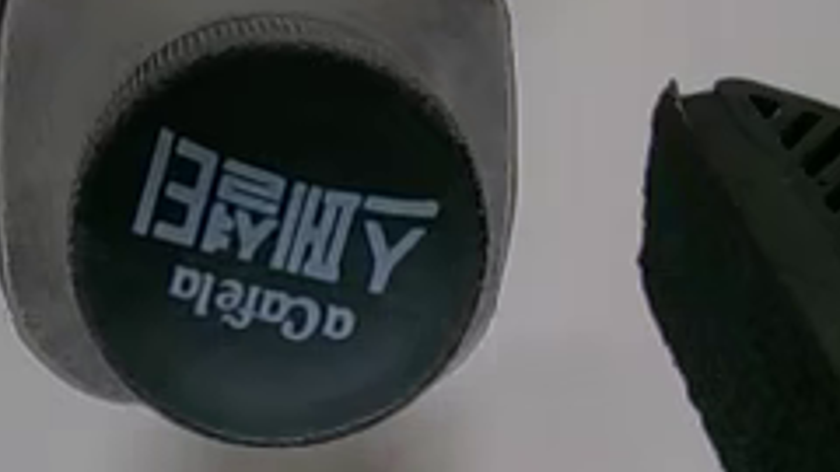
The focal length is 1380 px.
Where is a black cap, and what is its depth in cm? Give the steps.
Position in the image: (278, 211)
Edge pixels: (281, 19), (281, 442)
Span in the image = 442 − 19 = 423 px
True span ≈ 3.9 cm
Distance from the camera = focal length × true span / span in the image = 1380 × 3.9 / 423 = 12.7 cm
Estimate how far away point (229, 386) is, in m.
0.127
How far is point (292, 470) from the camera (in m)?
0.299
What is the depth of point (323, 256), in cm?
12.6
